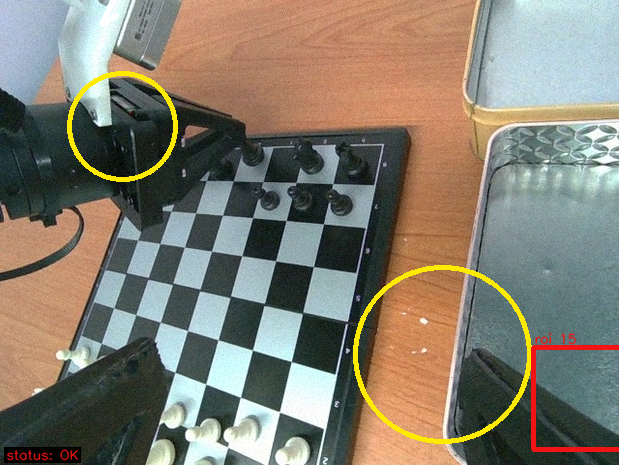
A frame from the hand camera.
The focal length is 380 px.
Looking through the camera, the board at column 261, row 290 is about 0.28 metres away.
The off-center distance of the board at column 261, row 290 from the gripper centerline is 0.04 metres left.
